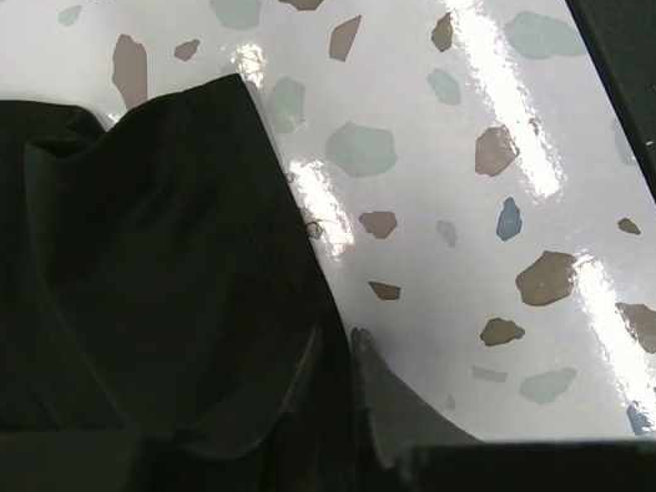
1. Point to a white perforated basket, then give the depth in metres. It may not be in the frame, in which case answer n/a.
n/a
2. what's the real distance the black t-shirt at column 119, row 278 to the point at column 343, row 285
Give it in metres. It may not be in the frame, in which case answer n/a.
Approx. 0.069 meters.
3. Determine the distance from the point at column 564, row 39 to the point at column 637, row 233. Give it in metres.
Approx. 0.058 meters.
